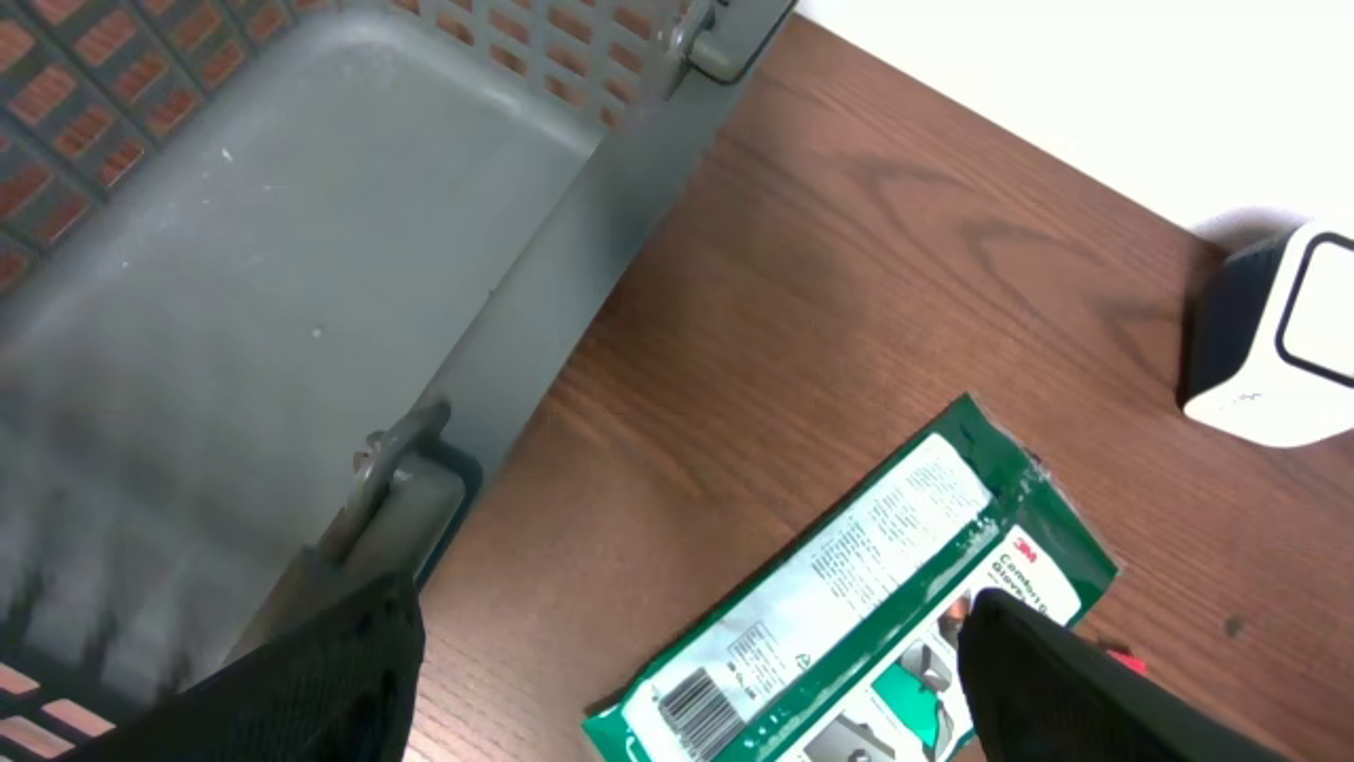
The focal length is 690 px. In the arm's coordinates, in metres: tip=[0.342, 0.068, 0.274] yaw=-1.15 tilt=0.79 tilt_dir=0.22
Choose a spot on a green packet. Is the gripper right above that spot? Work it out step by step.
Green packet: at (811, 676)
Where the gripper would land: (572, 610)
Gap right in the image ≈ 0.125 m
Gap up in the image ≈ -0.032 m
Image right, in the arm's axes = (cos(yaw), sin(yaw)) = (cos(-1.15), sin(-1.15)) = (0.408, -0.913)
Image up, in the arm's axes = (-sin(yaw), cos(yaw)) = (0.913, 0.408)
Move = gap right × image right + gap up × image up = 0.125 × (0.408, -0.913) + (-0.032) × (0.913, 0.408) = (0.022, -0.127) m
Target = tip + move = (0.342, 0.068) + (0.022, -0.127) = (0.364, -0.059) m
Length of the move = √(0.022² + (-0.127)²) = 0.129 m
Lined up (within 0.02 m)? 0.129 ≥ 0.02, so no
